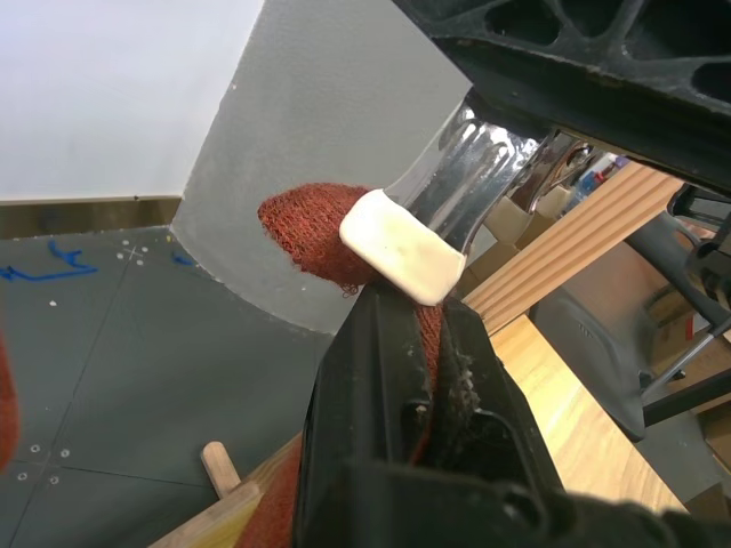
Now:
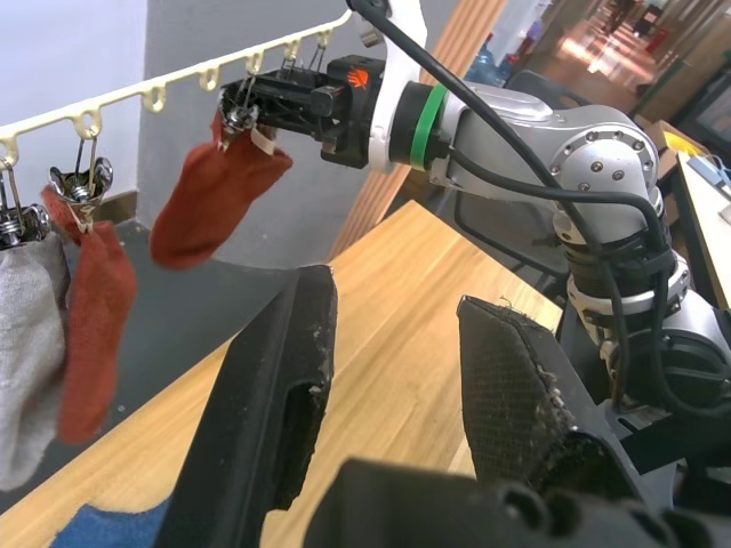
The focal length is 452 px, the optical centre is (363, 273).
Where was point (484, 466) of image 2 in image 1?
on the gripper
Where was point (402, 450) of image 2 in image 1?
out of view
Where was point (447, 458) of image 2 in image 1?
out of view
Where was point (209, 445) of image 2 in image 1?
on the gripper
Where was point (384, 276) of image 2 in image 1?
hidden
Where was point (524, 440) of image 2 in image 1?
on the gripper
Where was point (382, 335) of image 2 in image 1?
hidden
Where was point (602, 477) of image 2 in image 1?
on the gripper
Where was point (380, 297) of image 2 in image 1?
hidden
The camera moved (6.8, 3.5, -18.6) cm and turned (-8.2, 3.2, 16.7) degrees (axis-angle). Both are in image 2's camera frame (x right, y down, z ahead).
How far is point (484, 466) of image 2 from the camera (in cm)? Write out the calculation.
Same point in image 1: it moves with the camera, so can't triangulate
Depth ≈ 7.7 cm
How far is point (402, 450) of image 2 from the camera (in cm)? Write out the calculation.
Same point in image 1: out of view, so can't triangulate
Depth ≈ 39.0 cm
